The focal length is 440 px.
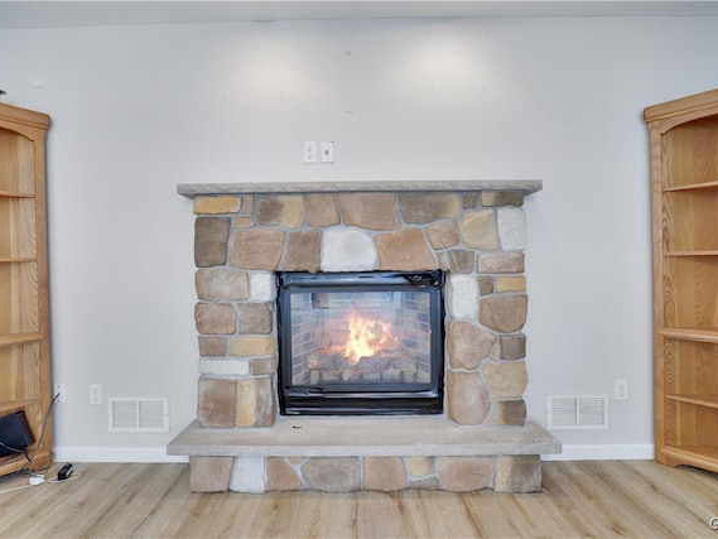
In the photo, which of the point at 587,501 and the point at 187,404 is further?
the point at 187,404

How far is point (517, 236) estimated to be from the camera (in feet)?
6.78

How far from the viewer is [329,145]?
2.29 metres

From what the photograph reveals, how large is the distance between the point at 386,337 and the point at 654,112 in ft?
5.77

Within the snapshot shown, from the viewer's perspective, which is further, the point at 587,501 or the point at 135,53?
the point at 135,53

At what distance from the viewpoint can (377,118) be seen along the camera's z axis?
2299 mm

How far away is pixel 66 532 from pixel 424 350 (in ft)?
5.58

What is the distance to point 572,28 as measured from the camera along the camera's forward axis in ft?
7.60

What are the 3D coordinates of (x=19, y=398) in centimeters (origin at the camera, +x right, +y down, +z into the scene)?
(-180, 68, 228)

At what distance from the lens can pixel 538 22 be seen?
2.31 meters

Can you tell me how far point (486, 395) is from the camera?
208cm

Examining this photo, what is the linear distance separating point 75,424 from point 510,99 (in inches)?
114

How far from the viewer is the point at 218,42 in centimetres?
229

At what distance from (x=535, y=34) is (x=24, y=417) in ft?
10.9

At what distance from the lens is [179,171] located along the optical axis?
2.31 meters

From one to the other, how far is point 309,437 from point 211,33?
6.93 ft

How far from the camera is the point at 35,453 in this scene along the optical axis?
2220mm

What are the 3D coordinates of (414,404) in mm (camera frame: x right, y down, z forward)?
(279, 682, 2215)

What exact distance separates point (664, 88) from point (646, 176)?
0.47m

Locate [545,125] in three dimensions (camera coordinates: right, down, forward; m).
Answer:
(0.98, -0.75, 2.31)

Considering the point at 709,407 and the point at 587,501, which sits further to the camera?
the point at 709,407
